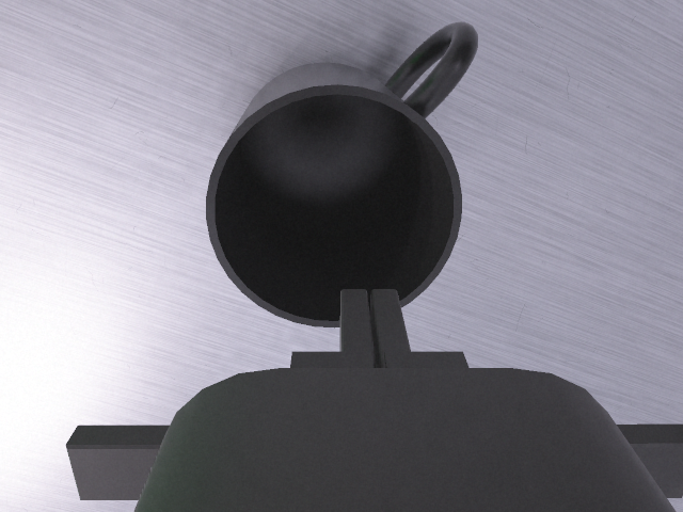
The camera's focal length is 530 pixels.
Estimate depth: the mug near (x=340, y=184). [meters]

I'd estimate 0.272 m.

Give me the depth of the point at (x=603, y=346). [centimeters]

The camera is 33.1 cm from the point at (x=603, y=346).

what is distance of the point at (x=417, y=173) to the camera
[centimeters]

Looks like 24.9 cm.

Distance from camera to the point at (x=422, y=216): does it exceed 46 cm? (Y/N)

N

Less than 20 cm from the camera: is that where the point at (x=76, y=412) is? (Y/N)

N

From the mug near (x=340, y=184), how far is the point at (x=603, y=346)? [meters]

Roughly 0.196 m in a straight line.

